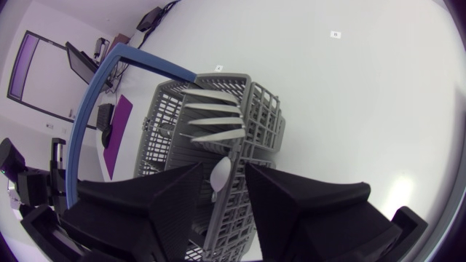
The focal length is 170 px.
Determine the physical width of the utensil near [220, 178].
13 mm.

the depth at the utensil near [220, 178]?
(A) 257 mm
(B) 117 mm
B

